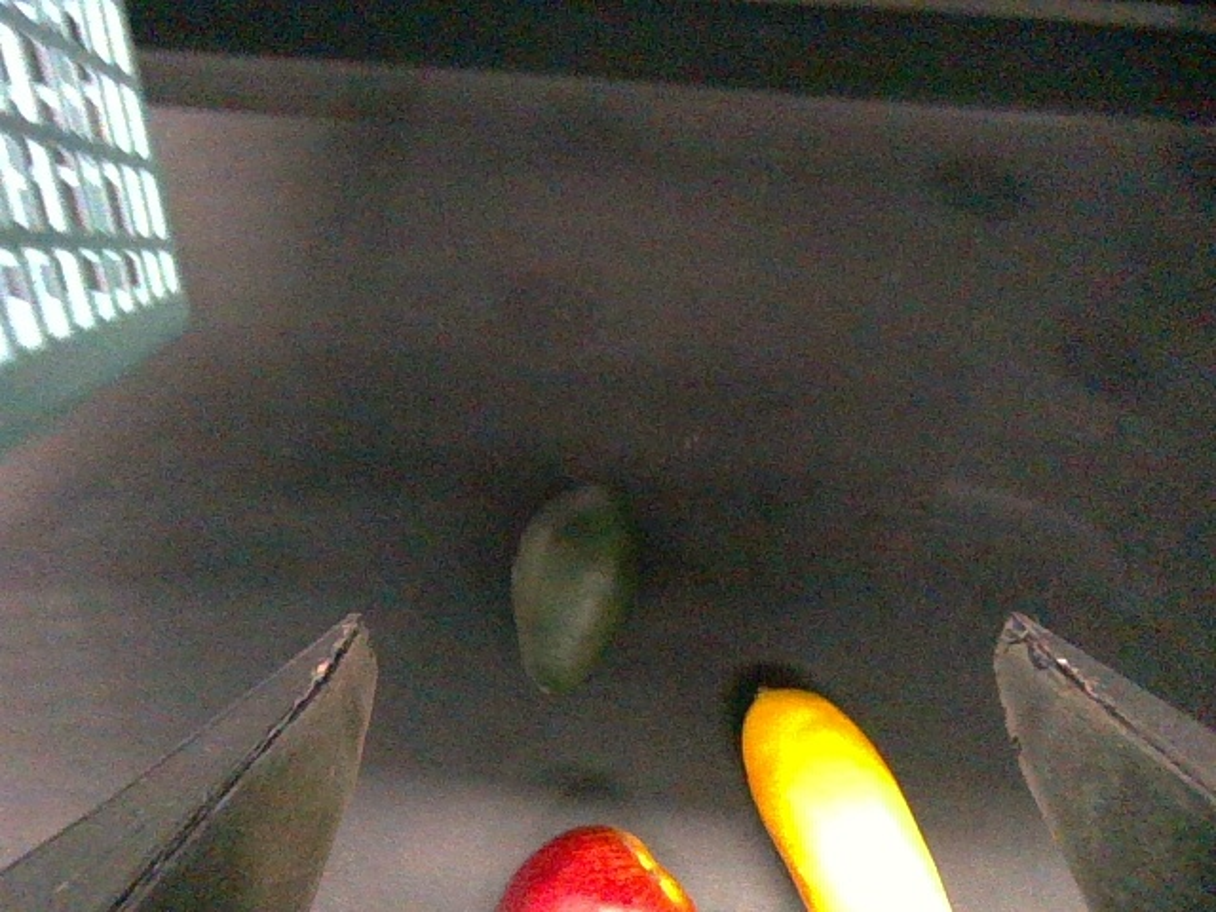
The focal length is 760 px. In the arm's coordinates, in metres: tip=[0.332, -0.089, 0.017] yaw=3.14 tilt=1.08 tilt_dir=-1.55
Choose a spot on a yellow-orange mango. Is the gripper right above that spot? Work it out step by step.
Yellow-orange mango: at (836, 798)
Spot straight below the gripper: (643, 837)
Error right in the picture ≈ 0.070 m
Error up in the picture ≈ 0.008 m
Picture right, in the arm's axes = (cos(yaw), sin(yaw)) = (cos(3.14), sin(3.14)) = (-1.000, 0.002)
Picture up, in the arm's axes = (-sin(yaw), cos(yaw)) = (-0.002, -1.000)
Move = error right * picture right + error up * picture up = 0.070 * (-1.000, 0.002) + 0.008 * (-0.002, -1.000) = (-0.070, -0.008) m
Goal = tip + move = (0.332, -0.089) + (-0.070, -0.008) = (0.262, -0.097) m
Distance to move = sqrt((-0.070)^2 + (-0.008)^2) = 0.070 m
Lined up (within 0.02 m)? 0.070 >= 0.02, so no
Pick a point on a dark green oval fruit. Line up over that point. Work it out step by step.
Dark green oval fruit: at (570, 580)
Spot straight below the gripper: (643, 837)
Error right in the picture ≈ -0.031 m
Error up in the picture ≈ 0.096 m
Picture right, in the arm's axes = (cos(yaw), sin(yaw)) = (cos(3.14), sin(3.14)) = (-1.000, 0.002)
Picture up, in the arm's axes = (-sin(yaw), cos(yaw)) = (-0.002, -1.000)
Move = error right * picture right + error up * picture up = -0.031 * (-1.000, 0.002) + 0.096 * (-0.002, -1.000) = (0.031, -0.096) m
Goal = tip + move = (0.332, -0.089) + (0.031, -0.096) = (0.363, -0.185) m
Distance to move = sqrt(0.031^2 + (-0.096)^2) = 0.101 m
Already lined up (within 0.02 m)? 0.101 >= 0.02, so no
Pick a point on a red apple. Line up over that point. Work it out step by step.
Red apple: at (593, 871)
Spot straight below the gripper: (643, 837)
Error right in the picture ≈ -0.019 m
Error up in the picture ≈ -0.016 m
Picture right, in the arm's axes = (cos(yaw), sin(yaw)) = (cos(3.14), sin(3.14)) = (-1.000, 0.002)
Picture up, in the arm's axes = (-sin(yaw), cos(yaw)) = (-0.002, -1.000)
Move = error right * picture right + error up * picture up = -0.019 * (-1.000, 0.002) + (-0.016) * (-0.002, -1.000) = (0.019, 0.016) m
Goal = tip + move = (0.332, -0.089) + (0.019, 0.016) = (0.351, -0.073) m
Distance to move = sqrt(0.019^2 + 0.016^2) = 0.025 m
Already lined up (within 0.02 m)? 0.025 >= 0.02, so no
